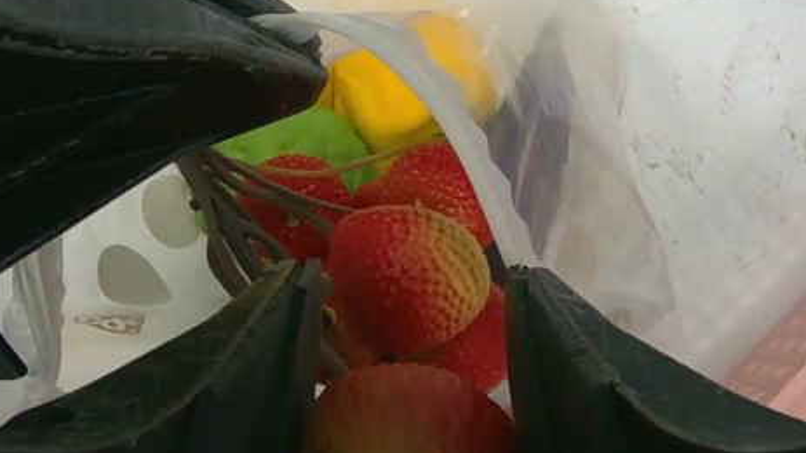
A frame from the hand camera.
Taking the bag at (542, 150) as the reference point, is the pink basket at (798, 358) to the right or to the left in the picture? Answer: Right.
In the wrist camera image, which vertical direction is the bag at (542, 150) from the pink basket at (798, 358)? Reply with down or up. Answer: Up.
